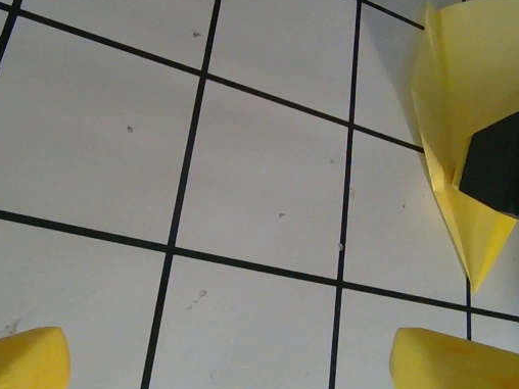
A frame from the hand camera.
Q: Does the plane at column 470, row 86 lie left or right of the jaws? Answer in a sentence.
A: From the hand's current position, the plane at column 470, row 86 is to the right.
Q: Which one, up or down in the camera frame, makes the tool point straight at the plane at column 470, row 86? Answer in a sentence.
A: In the wrist camera frame, the gripper points at the plane at column 470, row 86 by going up.
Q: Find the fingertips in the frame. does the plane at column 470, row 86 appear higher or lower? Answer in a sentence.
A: In the frame, the plane at column 470, row 86 appears higher than the fingertips.
